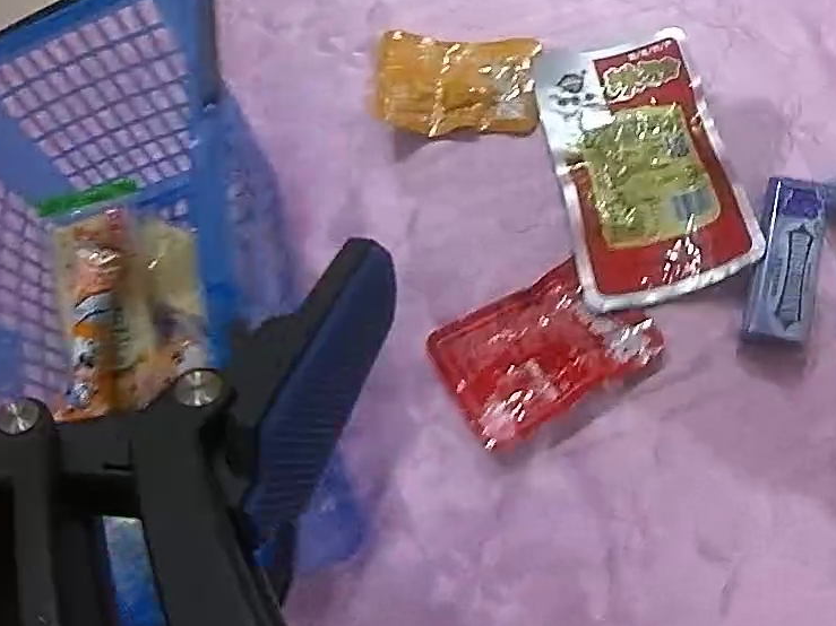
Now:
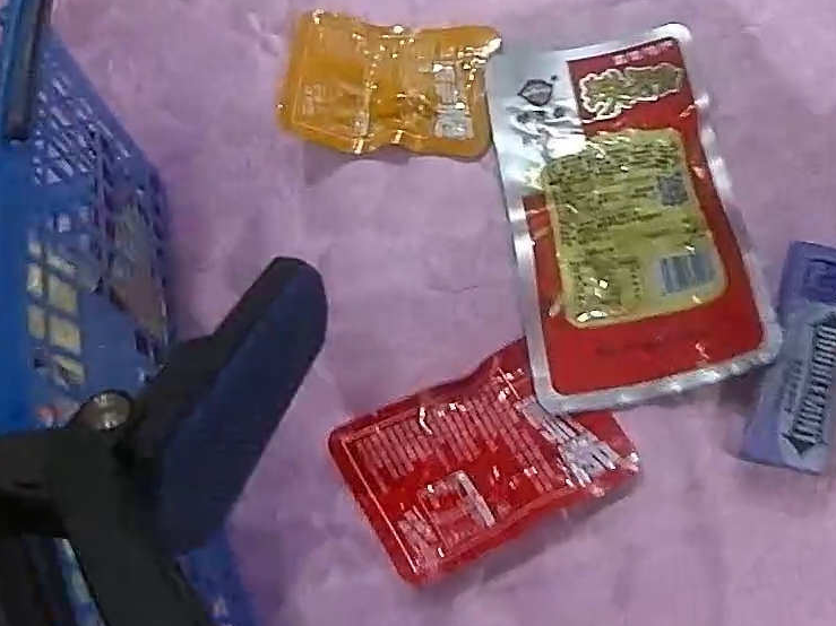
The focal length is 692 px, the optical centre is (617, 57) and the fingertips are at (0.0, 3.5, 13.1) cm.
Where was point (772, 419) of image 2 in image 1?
[762, 301]
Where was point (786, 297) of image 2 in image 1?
[767, 216]
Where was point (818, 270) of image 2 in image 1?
[789, 195]
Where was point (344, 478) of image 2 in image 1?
[439, 373]
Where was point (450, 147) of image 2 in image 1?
[508, 126]
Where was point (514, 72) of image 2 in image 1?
[552, 70]
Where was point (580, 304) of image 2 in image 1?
[614, 232]
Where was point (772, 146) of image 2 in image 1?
[752, 111]
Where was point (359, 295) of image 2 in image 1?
[443, 240]
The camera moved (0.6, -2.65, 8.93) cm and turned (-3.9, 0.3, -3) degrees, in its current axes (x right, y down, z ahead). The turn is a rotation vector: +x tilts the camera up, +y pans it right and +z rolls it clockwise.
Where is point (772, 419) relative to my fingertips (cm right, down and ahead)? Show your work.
In image 1: (762, 301)
Lens distortion: too large to triangulate
Depth ≈ 19.2 cm
Right of the camera ≈ 4.9 cm
Down from the camera ≈ 11.4 cm
Offset = (right, down, depth) − fingertips = (4.9, 11.4, 19.2) − (0.0, 3.5, 13.1) = (4.9, 7.9, 6.1) cm
Is that point where the fingertips would close? no
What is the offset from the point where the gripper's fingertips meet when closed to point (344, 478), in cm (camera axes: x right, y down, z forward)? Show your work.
In image 1: (439, 373)
Lens distortion: too large to triangulate
Depth ≈ 18.3 cm
Right of the camera ≈ -9.0 cm
Down from the camera ≈ 13.8 cm
Offset = (right, down, depth) − fingertips = (-9.0, 13.8, 18.3) − (0.0, 3.5, 13.1) = (-9.0, 10.3, 5.2) cm
Is that point where the fingertips would close? no
